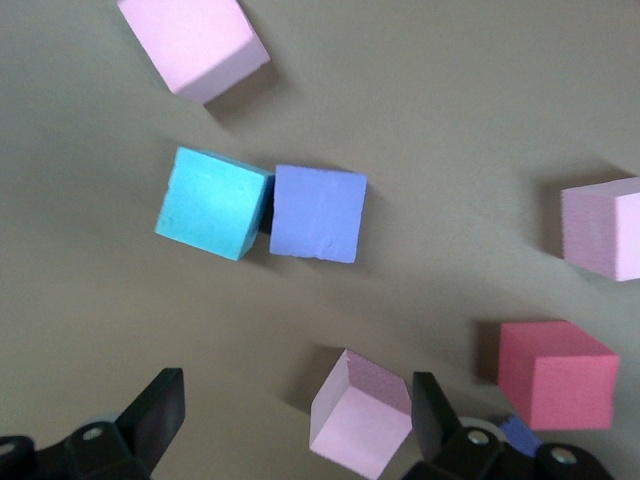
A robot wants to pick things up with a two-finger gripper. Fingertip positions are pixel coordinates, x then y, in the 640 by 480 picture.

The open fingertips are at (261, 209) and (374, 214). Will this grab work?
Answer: No

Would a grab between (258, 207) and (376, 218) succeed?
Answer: No

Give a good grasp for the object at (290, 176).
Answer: [[325, 266], [335, 152]]

